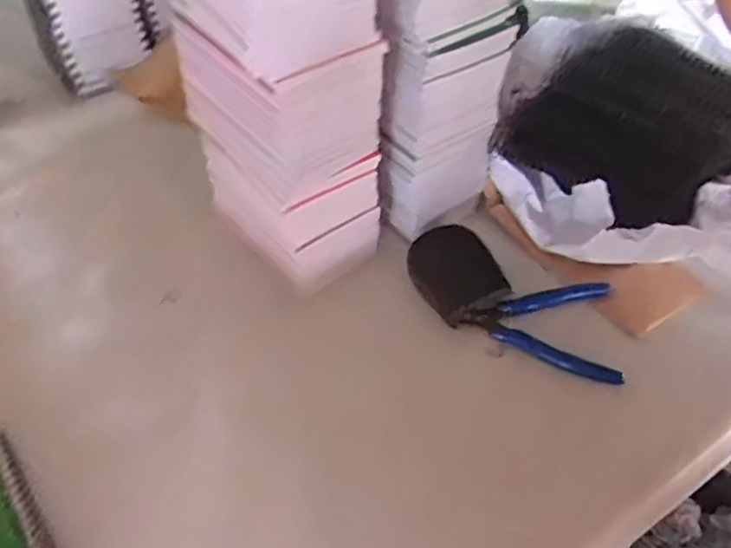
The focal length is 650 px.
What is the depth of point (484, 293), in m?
0.497
